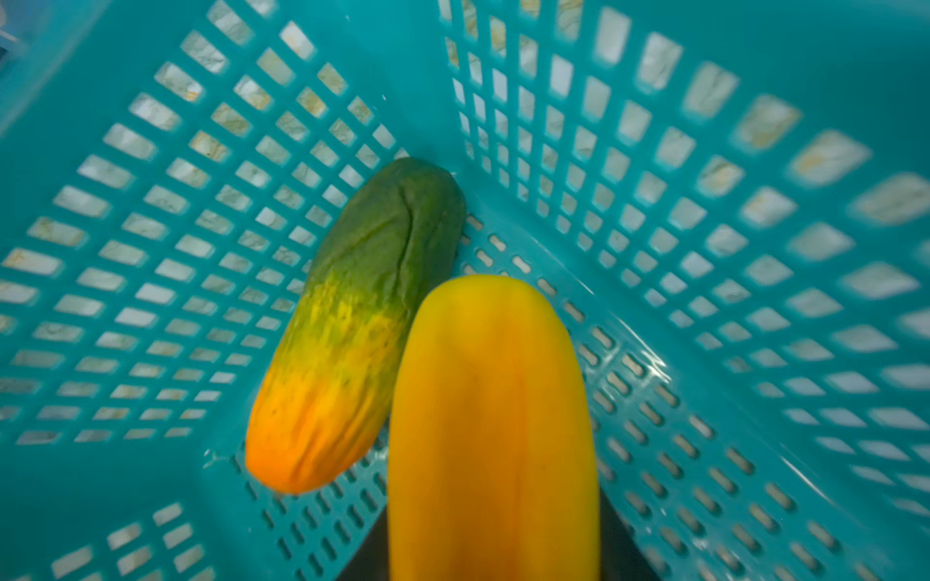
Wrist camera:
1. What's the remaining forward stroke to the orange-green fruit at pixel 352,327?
Along where the gripper points, the separation between its tips and the orange-green fruit at pixel 352,327 is 0.026 m.
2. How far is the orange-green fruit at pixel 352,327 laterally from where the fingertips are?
The sideways correction needed to align the end effector with the orange-green fruit at pixel 352,327 is 0.043 m left.
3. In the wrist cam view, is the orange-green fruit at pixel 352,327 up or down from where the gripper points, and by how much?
In the end effector frame, the vertical misalignment between the approach axis and the orange-green fruit at pixel 352,327 is 0.028 m up.
